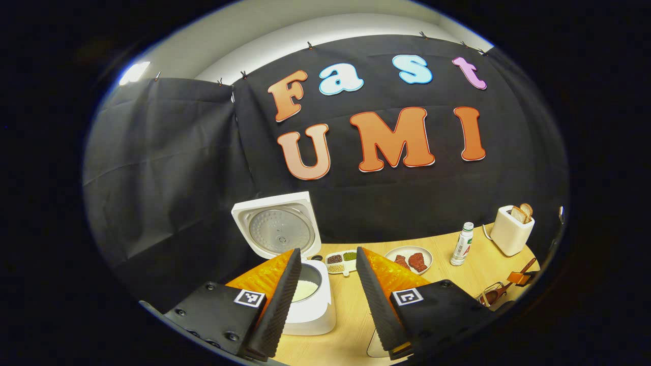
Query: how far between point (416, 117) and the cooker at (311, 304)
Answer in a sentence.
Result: The cooker at (311, 304) lies at a distance from point (416, 117) of about 85.6 cm.
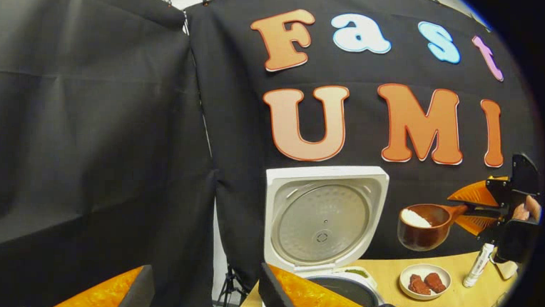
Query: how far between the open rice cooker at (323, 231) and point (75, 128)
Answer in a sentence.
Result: Point (75, 128) lies at a distance from the open rice cooker at (323, 231) of about 61.8 cm.
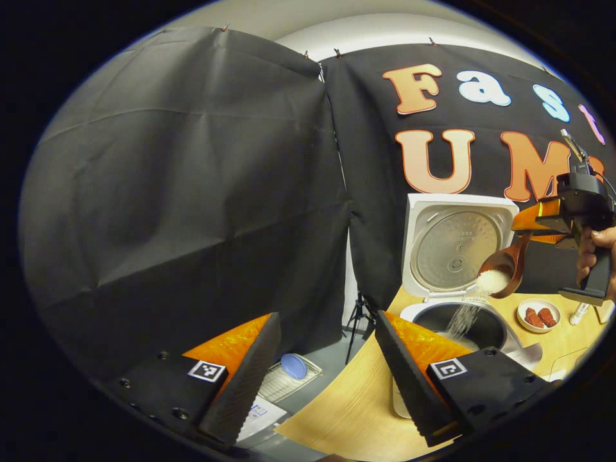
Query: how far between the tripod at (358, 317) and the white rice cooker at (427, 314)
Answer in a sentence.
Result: The white rice cooker at (427, 314) lies at a distance from the tripod at (358, 317) of about 106.6 cm.
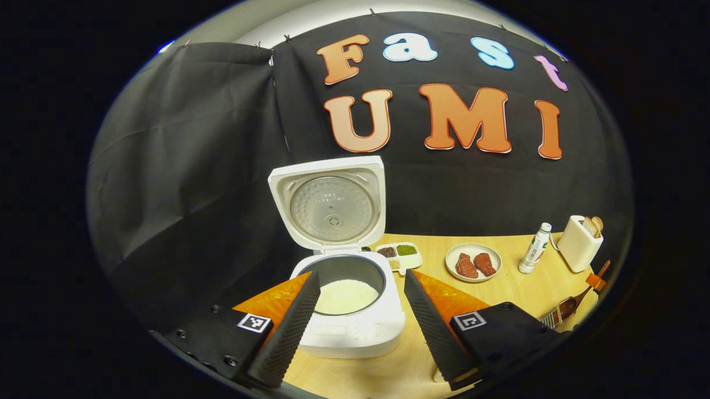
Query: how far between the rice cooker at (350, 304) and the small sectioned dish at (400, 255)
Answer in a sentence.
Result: The small sectioned dish at (400, 255) lies at a distance from the rice cooker at (350, 304) of about 27.7 cm.
